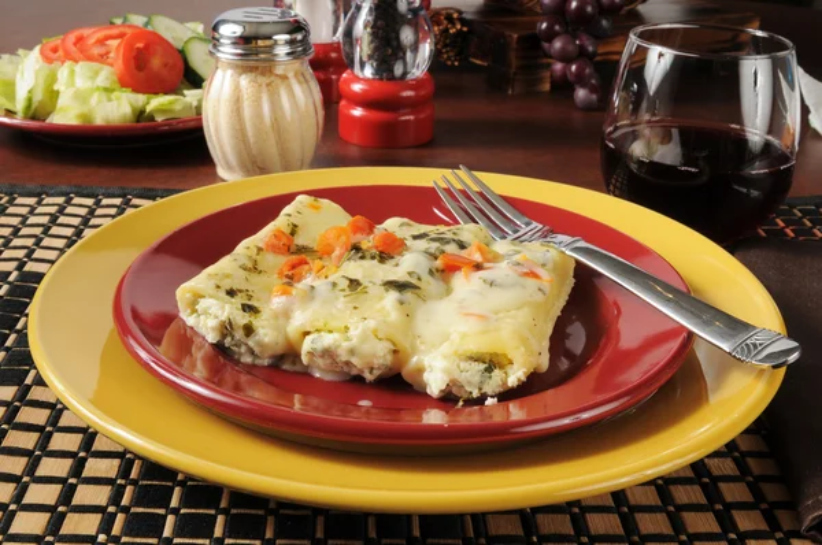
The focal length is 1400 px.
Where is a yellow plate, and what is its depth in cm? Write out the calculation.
Pixel: (396, 481)
Opposite edges: (34, 355), (774, 388)
Apparent size = sqrt((774 - 34)^2 + (388 - 355)^2) = 741 px
Actual size ≈ 26.4 cm
Distance = focal length * actual size / apparent size = 1400 * 26.4 / 741 = 49.9 cm
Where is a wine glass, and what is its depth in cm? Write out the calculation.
Pixel: (704, 125)
Opposite edges: (693, 26), (715, 240)
Apparent size = sqrt((715 - 693)^2 + (240 - 26)^2) = 215 px
Actual size ≈ 10.7 cm
Distance = focal length * actual size / apparent size = 1400 * 10.7 / 215 = 69.7 cm
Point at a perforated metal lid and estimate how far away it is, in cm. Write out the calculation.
Pixel: (260, 34)
Opposite edges: (211, 34), (310, 36)
Apparent size = sqrt((310 - 211)^2 + (36 - 34)^2) = 99 px
Actual size ≈ 5.5 cm
Distance = focal length * actual size / apparent size = 1400 * 5.5 / 99 = 77.8 cm
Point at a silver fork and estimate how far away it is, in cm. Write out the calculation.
Pixel: (621, 274)
Opposite edges: (434, 181), (791, 362)
Apparent size = sqrt((791 - 434)^2 + (362 - 181)^2) = 400 px
Actual size ≈ 15.8 cm
Distance = focal length * actual size / apparent size = 1400 * 15.8 / 400 = 55.3 cm
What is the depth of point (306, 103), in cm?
81.1
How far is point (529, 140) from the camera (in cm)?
92.9
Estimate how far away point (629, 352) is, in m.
0.53
